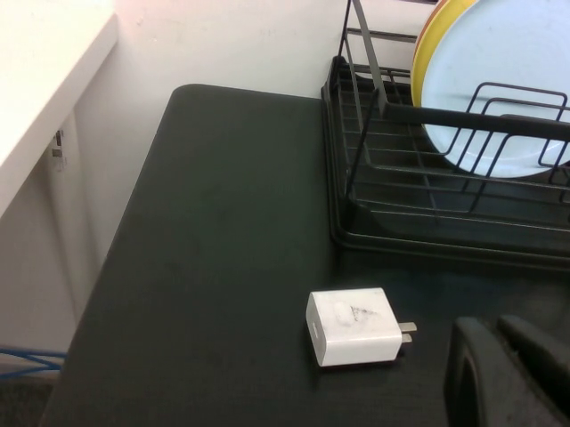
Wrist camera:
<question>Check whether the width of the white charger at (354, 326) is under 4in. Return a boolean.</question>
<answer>True</answer>
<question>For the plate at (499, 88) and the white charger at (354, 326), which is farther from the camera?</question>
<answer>For the plate at (499, 88) versus the white charger at (354, 326), the deeper object is the plate.</answer>
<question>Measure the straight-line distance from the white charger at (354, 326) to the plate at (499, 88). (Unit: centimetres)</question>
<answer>Between the white charger at (354, 326) and the plate at (499, 88), the distance is 28.9cm.</answer>
